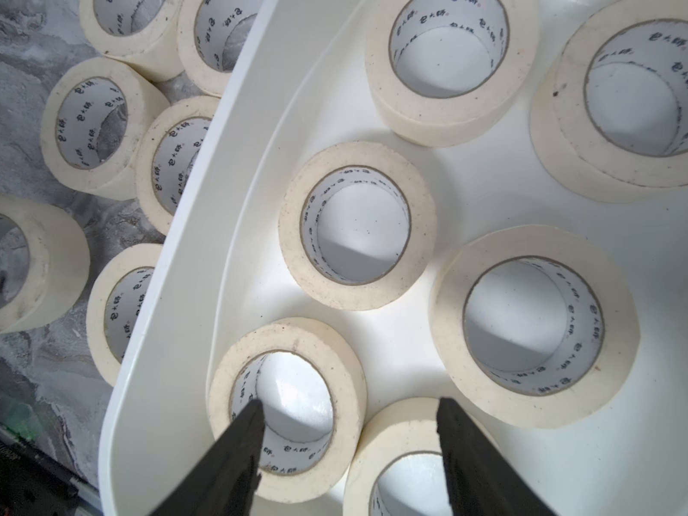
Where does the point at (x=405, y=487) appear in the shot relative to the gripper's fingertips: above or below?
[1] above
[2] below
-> [2] below
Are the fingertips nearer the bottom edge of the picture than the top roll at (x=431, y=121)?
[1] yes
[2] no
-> [1] yes
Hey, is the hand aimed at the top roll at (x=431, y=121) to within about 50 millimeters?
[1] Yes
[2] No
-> [2] No
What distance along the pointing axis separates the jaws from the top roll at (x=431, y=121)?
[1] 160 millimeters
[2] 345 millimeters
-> [1] 160 millimeters
